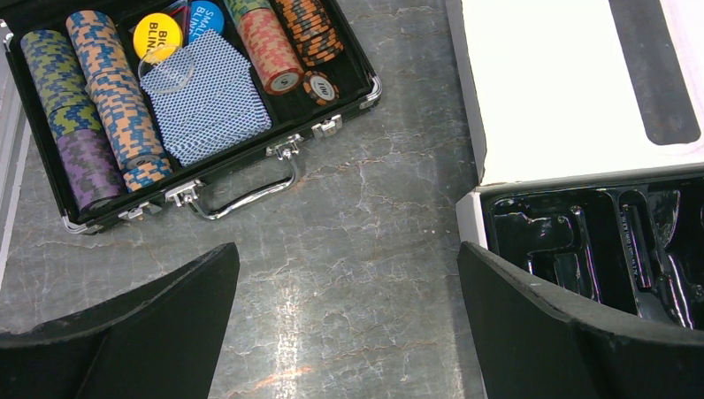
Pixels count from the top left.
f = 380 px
Measure the straight-line distance from pixel column 679, row 24 to pixel column 142, row 255.
[1] 51.8 centimeters
[2] 31.5 centimeters
Answer:
1
what depth is pixel column 142, row 255 at
[1] 35.2 centimeters
[2] 74.4 centimeters
Answer:
1
Tell me if pixel column 133, row 233 is beyond 90 centimeters from the camera.
[1] Yes
[2] No
Answer:
2
What's the depth to pixel column 535, row 68?
[1] 54.9 centimeters
[2] 31.4 centimeters
[3] 96.1 centimeters
[4] 168.1 centimeters
Answer:
2
For the log: distance between pixel column 535, row 68 and pixel column 141, row 108?
[1] 34.0 centimeters
[2] 74.1 centimeters
[3] 7.2 centimeters
[4] 15.6 centimeters
Answer:
1
How far does the camera sit from pixel column 679, row 24?
[1] 120.2 centimeters
[2] 33.0 centimeters
[3] 63.0 centimeters
Answer:
2
